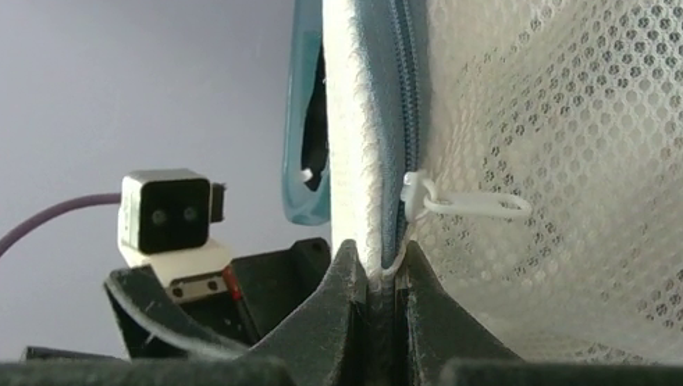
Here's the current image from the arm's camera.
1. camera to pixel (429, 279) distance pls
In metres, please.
0.113 m
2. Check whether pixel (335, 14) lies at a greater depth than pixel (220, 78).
nope
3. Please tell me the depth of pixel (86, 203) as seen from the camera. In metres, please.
0.746 m
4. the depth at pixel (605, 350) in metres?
0.151 m
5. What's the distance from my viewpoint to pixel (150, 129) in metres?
0.767 m
